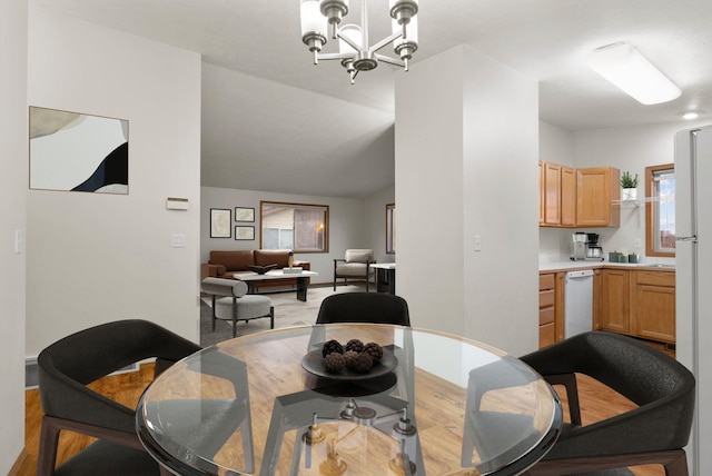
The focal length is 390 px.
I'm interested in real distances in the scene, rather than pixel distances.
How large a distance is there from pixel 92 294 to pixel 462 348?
9.21ft

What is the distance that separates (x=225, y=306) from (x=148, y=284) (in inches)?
50.9

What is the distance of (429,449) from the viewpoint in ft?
2.72

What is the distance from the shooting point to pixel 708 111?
4.38 metres

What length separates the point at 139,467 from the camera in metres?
1.09

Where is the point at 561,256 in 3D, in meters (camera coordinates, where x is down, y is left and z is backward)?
(0.25, -2.75, -5.23)

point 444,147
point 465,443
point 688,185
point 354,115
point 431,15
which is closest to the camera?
point 465,443

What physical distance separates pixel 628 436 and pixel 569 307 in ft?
11.3

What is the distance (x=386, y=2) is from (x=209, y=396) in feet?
8.46

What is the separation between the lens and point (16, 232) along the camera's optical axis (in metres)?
1.76

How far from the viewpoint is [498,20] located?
2.76 meters

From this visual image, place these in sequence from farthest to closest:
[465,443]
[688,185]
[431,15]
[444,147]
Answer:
[444,147] > [431,15] > [688,185] > [465,443]

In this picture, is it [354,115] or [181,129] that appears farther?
[354,115]

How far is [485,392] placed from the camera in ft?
3.70

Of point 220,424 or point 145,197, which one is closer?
point 220,424

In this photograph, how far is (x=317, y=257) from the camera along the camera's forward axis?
937 centimetres

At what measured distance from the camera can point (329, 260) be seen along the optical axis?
31.3ft

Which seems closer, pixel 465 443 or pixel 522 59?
pixel 465 443

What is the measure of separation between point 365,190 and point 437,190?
6167 mm

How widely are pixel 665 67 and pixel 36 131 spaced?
5.03m

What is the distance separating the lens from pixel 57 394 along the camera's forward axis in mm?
1024

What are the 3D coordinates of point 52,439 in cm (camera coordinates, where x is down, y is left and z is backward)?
(54, 81, -104)

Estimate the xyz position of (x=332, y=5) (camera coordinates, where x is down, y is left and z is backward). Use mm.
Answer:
(-852, 87, -1428)
